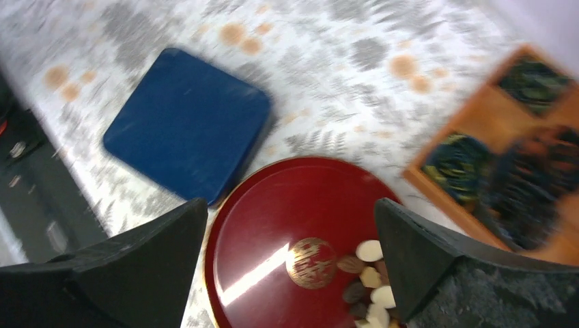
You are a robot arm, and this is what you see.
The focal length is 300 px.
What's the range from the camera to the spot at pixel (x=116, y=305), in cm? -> ~7.4 cm
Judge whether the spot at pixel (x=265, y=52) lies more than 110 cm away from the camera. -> no
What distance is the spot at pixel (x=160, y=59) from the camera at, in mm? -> ~422 mm
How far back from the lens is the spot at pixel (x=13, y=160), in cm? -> ~46.2 cm
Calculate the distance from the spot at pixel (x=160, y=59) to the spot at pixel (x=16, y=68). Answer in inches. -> ~11.4 in
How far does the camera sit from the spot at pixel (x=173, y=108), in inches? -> ~16.0 in
